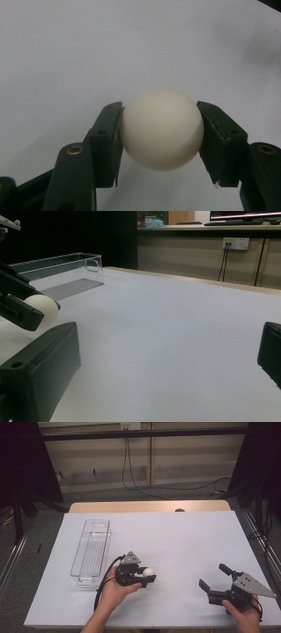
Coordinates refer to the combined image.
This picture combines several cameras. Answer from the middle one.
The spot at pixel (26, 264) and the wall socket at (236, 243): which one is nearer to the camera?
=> the spot at pixel (26, 264)
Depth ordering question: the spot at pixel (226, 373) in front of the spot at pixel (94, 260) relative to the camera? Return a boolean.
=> true
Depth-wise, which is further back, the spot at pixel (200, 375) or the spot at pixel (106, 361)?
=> the spot at pixel (106, 361)
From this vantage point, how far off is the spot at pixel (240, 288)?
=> approx. 46.2 cm
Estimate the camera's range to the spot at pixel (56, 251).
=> approx. 93.3 cm
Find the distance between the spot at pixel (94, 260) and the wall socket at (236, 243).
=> approx. 125.4 cm
